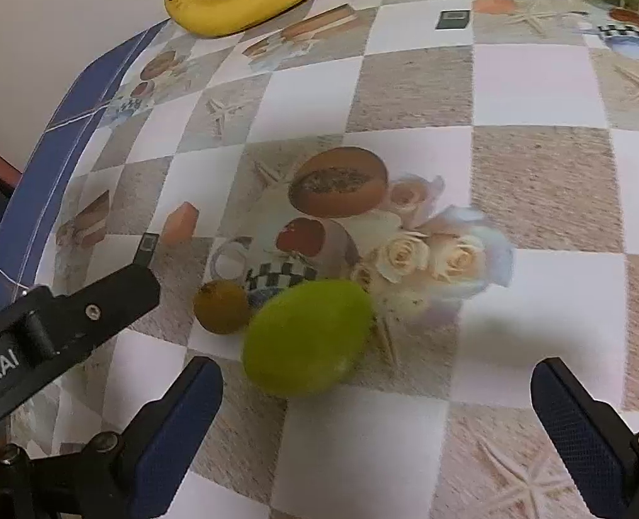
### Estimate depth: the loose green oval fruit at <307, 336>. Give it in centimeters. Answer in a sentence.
That's 13.0cm.

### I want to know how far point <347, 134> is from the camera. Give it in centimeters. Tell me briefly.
19.5cm or so.

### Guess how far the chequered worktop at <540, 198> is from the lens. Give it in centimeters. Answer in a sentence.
The chequered worktop at <540, 198> sits about 13.9cm away.

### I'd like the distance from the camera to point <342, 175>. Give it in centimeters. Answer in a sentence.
Point <342, 175> sits about 18.7cm away.

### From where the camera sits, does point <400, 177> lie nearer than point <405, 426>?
No.

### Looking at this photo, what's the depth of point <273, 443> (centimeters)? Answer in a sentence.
I'd say 15.4cm.

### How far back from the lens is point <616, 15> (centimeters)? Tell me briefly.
Roughly 14.9cm from the viewpoint.

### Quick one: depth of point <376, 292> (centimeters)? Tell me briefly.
About 15.8cm.

